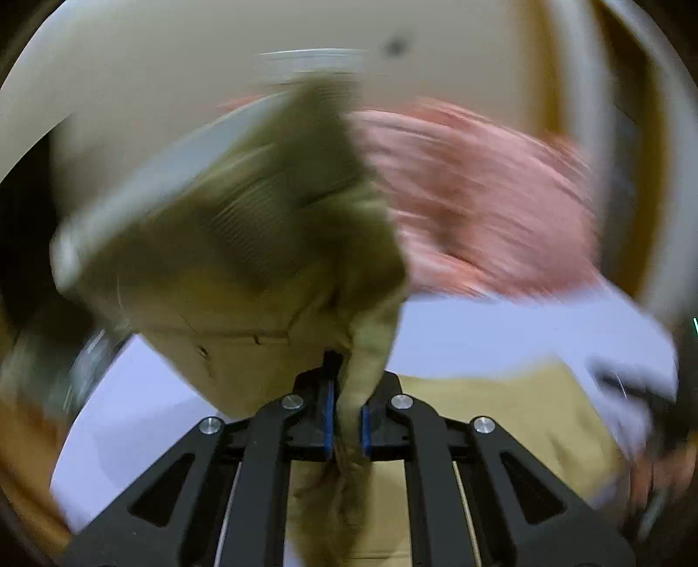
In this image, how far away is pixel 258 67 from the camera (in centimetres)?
43.2

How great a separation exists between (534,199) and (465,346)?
1.140 ft

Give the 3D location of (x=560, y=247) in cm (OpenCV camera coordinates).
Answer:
(45.4, -8.3, 43.8)

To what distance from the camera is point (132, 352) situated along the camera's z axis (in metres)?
0.31

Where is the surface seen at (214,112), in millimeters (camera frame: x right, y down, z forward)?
(-313, -406, 472)

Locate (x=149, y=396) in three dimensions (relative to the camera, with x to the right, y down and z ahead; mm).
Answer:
(-255, 141, 251)

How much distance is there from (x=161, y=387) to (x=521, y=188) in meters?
0.70

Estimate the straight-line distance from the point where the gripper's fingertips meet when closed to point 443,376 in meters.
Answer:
0.23

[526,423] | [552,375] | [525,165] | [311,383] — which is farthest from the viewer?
[525,165]

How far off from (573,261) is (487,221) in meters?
0.24

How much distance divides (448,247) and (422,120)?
296mm

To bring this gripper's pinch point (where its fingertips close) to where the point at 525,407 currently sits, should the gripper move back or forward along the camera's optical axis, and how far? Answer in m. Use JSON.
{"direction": "forward", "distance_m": 0.106}

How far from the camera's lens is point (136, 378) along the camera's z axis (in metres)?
0.27

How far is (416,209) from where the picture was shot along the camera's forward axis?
51.8 cm

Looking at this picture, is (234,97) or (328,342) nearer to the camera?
(328,342)

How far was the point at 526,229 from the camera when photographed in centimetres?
44.4

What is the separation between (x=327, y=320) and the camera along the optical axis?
0.10 meters

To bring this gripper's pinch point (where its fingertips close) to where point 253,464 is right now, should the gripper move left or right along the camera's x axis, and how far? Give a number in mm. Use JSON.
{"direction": "left", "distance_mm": 23}

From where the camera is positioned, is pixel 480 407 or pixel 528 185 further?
pixel 528 185

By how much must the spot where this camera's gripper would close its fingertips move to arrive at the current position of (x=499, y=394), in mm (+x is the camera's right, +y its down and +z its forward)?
(173, 89, 124)

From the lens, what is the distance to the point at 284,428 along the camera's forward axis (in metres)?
0.07

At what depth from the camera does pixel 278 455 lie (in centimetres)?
5.7

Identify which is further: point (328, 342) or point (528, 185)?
point (528, 185)

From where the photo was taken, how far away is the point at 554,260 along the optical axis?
0.45m

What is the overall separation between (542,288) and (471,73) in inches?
21.68

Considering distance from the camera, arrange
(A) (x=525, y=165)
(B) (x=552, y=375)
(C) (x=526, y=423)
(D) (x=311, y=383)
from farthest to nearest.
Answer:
1. (A) (x=525, y=165)
2. (B) (x=552, y=375)
3. (C) (x=526, y=423)
4. (D) (x=311, y=383)

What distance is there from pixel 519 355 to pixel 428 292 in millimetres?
207
